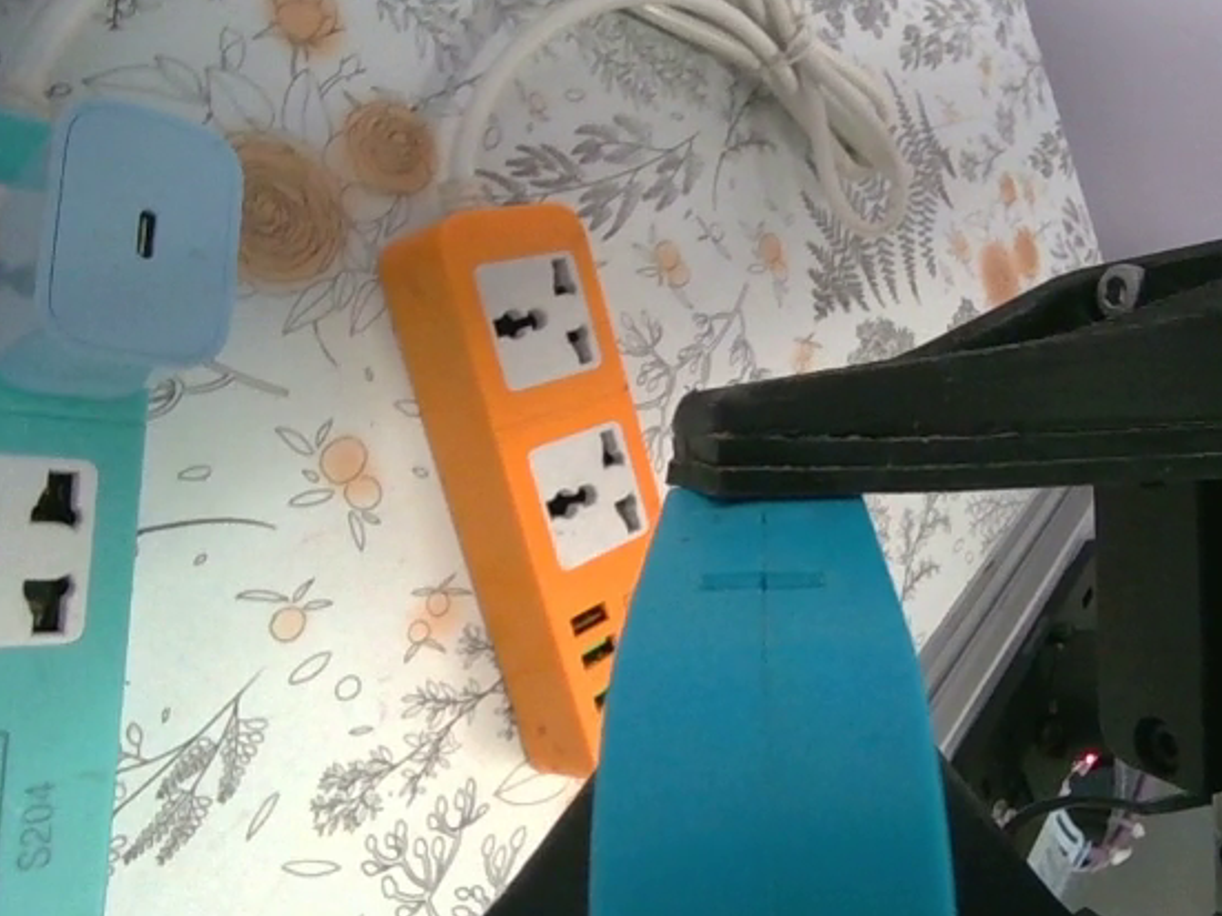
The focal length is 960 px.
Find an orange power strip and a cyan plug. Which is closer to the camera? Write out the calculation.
Orange power strip: at (493, 291), depth: about 24.9 cm
Cyan plug: at (120, 218), depth: about 15.1 cm
Comparison: 15.1 < 24.9
Answer: cyan plug
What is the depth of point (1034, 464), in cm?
7.9
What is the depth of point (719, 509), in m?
0.08
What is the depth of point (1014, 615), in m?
0.48
